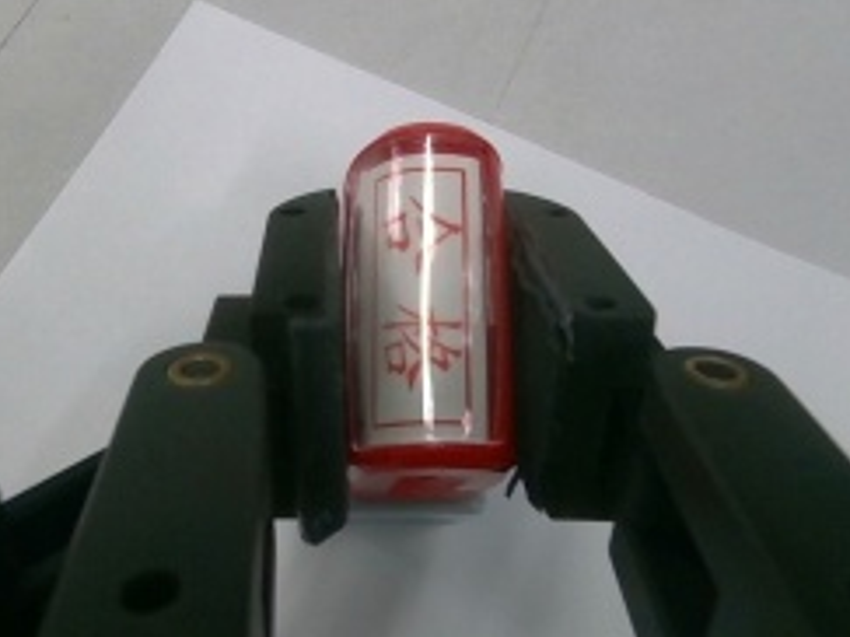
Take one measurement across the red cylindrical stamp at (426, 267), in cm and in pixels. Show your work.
True span ≈ 5.1 cm
Opposite edges: (421, 124), (434, 498)
Span in the image = √((434 - 421)² + (498 - 124)²) = 374 px
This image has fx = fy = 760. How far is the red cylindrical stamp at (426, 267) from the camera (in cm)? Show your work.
Distance from the camera = focal length × true span / span in the image = 760 × 5.1 / 374 = 10.4 cm
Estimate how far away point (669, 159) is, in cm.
14.5
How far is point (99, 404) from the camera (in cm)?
12.2
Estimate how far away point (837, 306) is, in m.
0.138
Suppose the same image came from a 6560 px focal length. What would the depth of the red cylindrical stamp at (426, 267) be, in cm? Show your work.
Distance from the camera = focal length × true span / span in the image = 6560 × 5.1 / 374 = 89.5 cm
